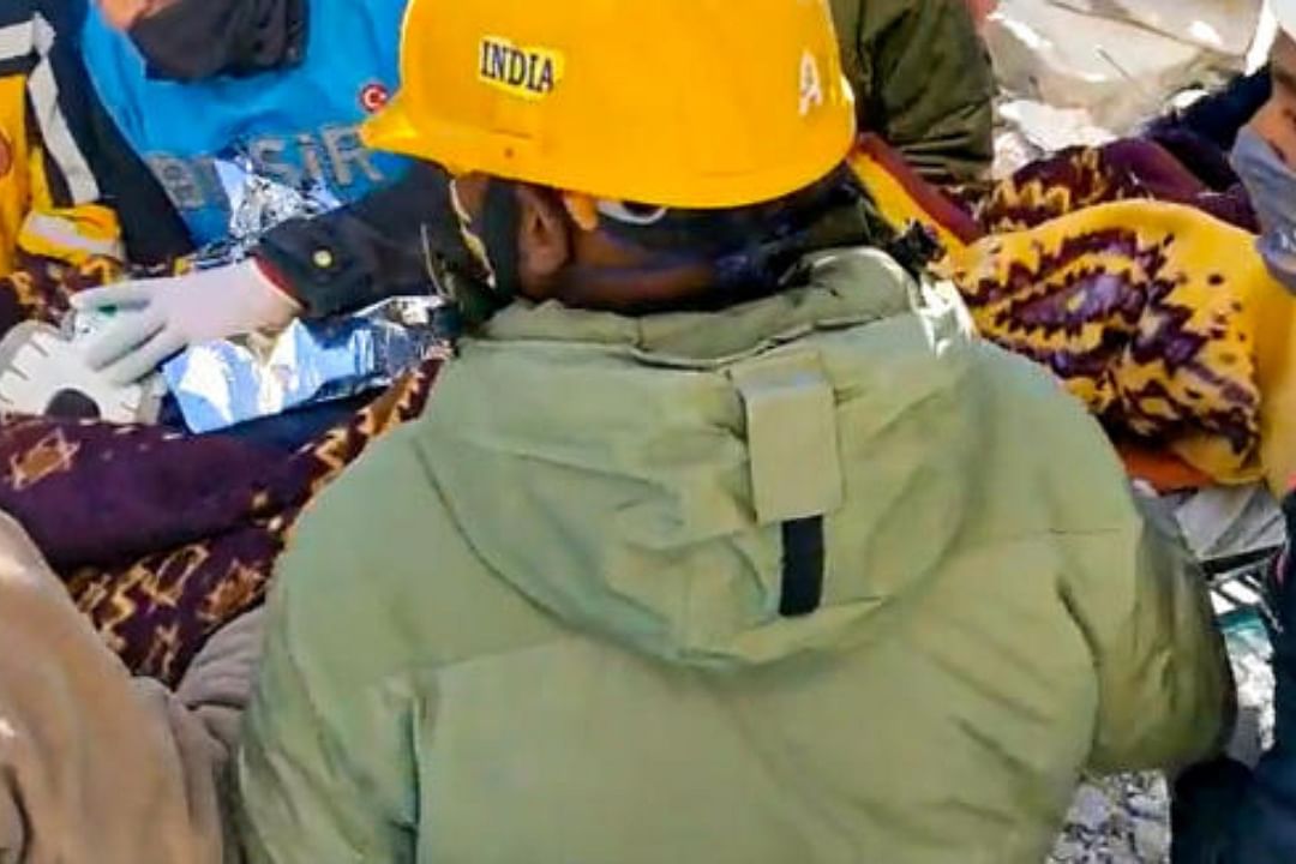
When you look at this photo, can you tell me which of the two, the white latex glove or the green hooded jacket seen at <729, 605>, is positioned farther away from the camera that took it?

The white latex glove

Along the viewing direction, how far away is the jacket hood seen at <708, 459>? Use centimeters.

Approximately 217 centimetres

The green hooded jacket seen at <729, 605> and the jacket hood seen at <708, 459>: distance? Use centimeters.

Approximately 11 centimetres

